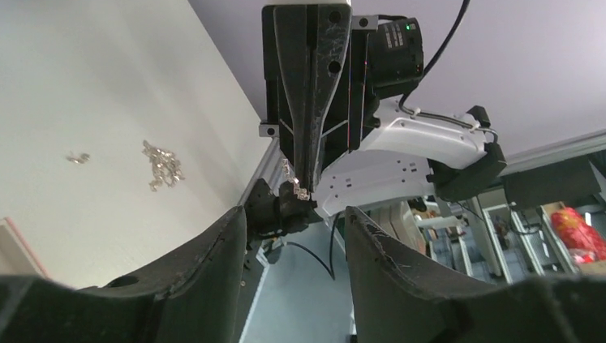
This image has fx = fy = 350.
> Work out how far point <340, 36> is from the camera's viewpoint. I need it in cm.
22.1
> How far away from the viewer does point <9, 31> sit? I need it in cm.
38.1
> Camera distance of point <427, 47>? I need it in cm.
73.2
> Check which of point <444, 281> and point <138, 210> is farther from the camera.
point <138, 210>
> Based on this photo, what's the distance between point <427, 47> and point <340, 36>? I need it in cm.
58.9
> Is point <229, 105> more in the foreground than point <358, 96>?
no
